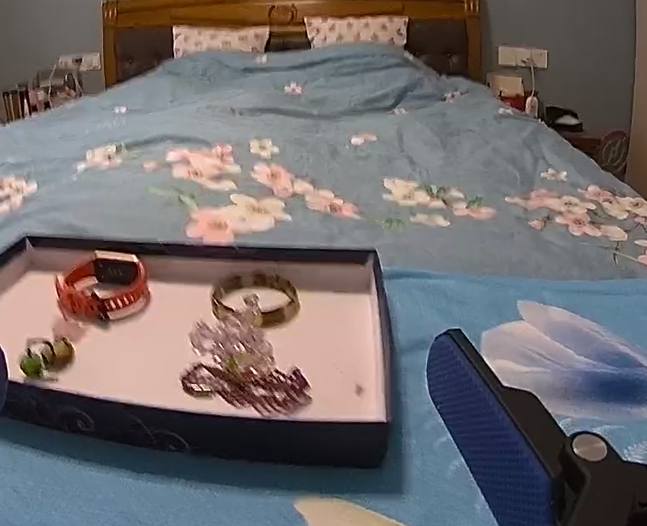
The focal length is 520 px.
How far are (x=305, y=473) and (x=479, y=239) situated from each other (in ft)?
1.67

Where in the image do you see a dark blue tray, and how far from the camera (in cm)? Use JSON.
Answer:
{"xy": [145, 424], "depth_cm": 23.2}

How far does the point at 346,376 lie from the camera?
30.4 cm

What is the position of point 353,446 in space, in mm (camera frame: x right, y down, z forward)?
(17, 85, 232)

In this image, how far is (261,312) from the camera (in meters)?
0.34

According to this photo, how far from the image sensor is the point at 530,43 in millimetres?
2151

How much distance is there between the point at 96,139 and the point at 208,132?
0.27 meters

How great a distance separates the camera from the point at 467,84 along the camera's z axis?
1864 millimetres

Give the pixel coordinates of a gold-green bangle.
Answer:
(256, 297)

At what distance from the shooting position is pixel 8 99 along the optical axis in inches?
82.76

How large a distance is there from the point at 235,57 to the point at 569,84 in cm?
159.3

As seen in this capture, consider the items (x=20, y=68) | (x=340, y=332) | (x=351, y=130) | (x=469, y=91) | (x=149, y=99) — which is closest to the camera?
(x=340, y=332)

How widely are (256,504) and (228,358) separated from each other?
11.0cm

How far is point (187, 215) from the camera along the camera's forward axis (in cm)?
64.1

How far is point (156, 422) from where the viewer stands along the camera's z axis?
23.1cm

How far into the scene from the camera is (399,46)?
1.99 m

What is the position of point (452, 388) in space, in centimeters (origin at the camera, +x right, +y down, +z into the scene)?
(2.8, 2.7, 10.8)

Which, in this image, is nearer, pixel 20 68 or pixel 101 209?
pixel 101 209

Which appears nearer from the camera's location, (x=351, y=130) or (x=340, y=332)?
(x=340, y=332)

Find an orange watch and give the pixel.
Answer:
(104,286)
